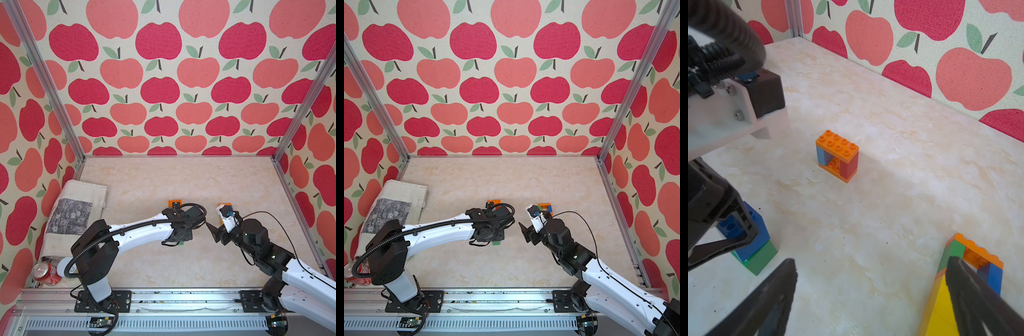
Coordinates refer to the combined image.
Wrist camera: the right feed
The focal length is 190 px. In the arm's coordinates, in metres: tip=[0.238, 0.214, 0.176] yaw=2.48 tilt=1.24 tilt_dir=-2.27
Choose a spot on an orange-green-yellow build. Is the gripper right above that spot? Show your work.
Orange-green-yellow build: pixel (940, 299)
Going straight down, the gripper lands at: (852, 318)
Gap right in the picture ≈ 0.095 m
Gap up in the picture ≈ 0.015 m
Picture right, in the arm's axes = (cos(yaw), sin(yaw)) = (cos(2.48), sin(2.48)) = (-0.789, 0.614)
Picture up, in the arm's axes = (-sin(yaw), cos(yaw)) = (-0.614, -0.789)
Move = gap right × picture right + gap up × picture up = 0.095 × (-0.789, 0.614) + 0.015 × (-0.614, -0.789) = (-0.084, 0.046) m
Target = tip + move = (0.238, 0.214) + (-0.084, 0.046) = (0.154, 0.260) m
Length of the move = √((-0.084)² + 0.046²) = 0.096 m
Lined up (within 0.02 m)? 0.096 ≥ 0.02, so no
